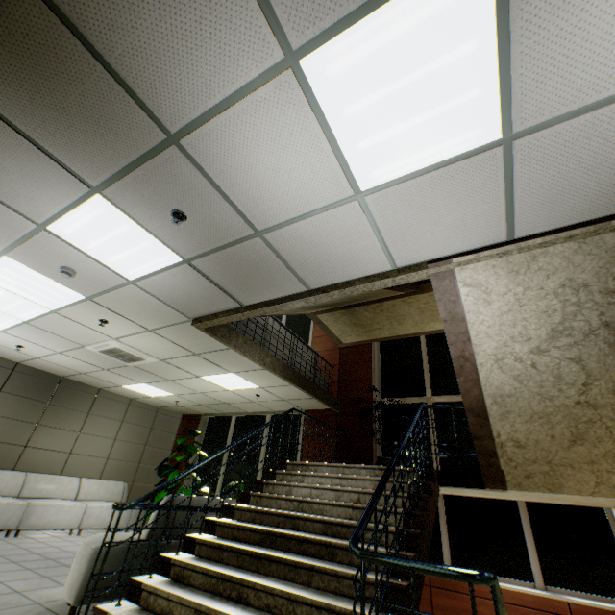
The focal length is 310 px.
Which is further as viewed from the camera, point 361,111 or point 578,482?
point 578,482

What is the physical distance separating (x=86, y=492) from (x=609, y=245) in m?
10.9

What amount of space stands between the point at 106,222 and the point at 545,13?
3.47 metres

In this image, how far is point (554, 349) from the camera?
9.58ft

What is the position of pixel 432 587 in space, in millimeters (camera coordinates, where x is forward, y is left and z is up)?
(5484, -2237, -4996)

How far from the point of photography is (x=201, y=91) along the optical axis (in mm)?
1898

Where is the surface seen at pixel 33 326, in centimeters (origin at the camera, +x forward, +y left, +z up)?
(534, 476, -33)

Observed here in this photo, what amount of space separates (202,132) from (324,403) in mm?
6473

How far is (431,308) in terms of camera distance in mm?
6852

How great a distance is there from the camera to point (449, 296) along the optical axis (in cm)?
304

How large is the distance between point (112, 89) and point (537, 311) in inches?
147

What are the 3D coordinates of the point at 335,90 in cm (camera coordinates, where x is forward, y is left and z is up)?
(182, -17, 128)

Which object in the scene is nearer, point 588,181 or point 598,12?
point 598,12

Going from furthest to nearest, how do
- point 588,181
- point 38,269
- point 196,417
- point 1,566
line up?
point 196,417 > point 1,566 > point 38,269 > point 588,181

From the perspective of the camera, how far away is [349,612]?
2393mm

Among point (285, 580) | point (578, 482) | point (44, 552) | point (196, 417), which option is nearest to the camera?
point (285, 580)

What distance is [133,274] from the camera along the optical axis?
3676 mm

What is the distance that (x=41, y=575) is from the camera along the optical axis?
13.6 feet

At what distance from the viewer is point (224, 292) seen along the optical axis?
3.83 m

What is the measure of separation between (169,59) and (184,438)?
30.1 feet

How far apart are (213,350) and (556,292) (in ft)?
15.9

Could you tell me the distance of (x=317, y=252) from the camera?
9.95ft
